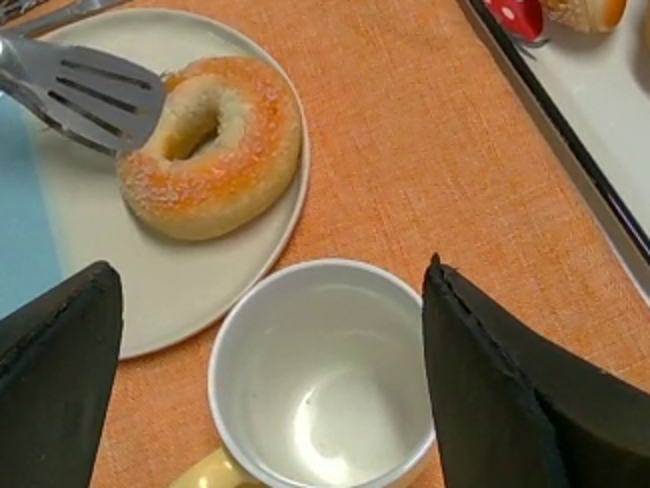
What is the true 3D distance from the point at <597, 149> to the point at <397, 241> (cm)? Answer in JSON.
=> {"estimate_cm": 11.2}
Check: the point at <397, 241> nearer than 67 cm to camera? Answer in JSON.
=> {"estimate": true}
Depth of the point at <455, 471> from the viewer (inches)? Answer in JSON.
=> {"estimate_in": 4.8}
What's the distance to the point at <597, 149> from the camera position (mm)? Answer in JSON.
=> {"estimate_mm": 394}
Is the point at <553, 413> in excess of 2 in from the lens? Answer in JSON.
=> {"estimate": true}
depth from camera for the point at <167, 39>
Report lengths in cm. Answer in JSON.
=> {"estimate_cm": 44.2}
